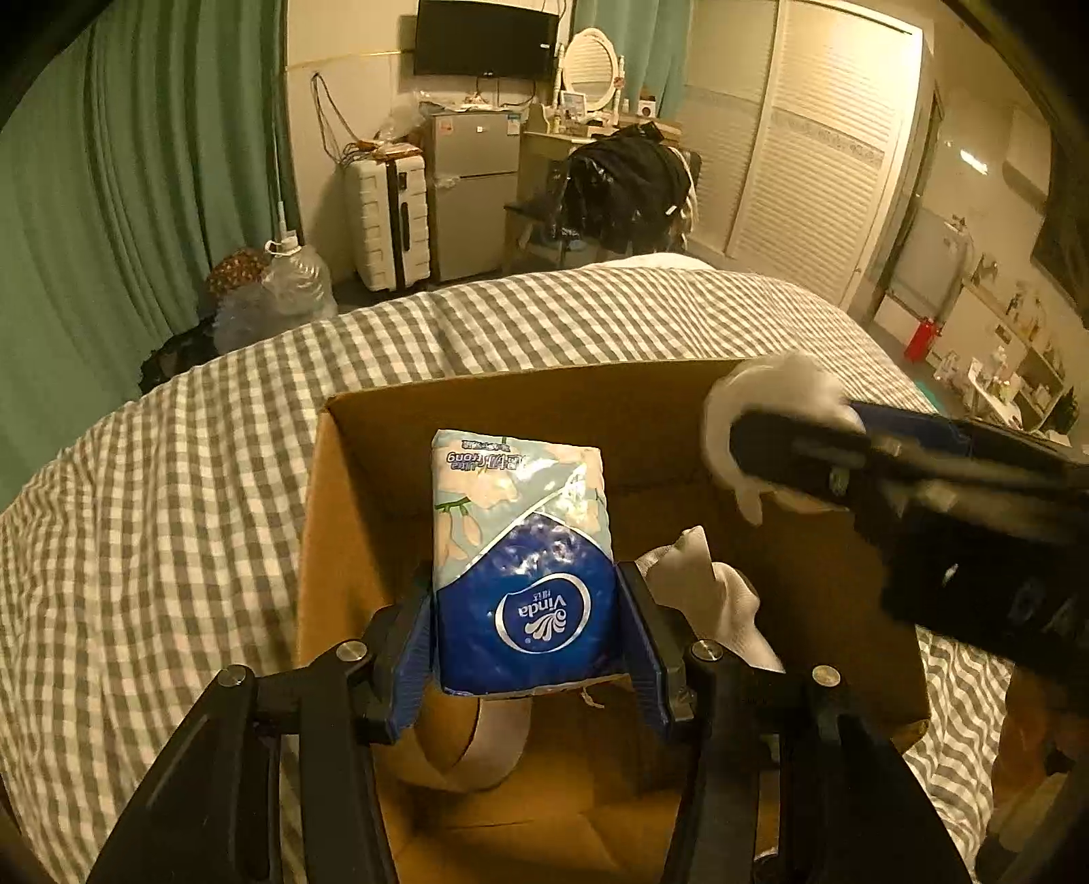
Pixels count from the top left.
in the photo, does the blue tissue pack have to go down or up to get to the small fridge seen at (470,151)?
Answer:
Up
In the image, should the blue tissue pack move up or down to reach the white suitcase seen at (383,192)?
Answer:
Up
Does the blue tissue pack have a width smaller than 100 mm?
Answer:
Yes
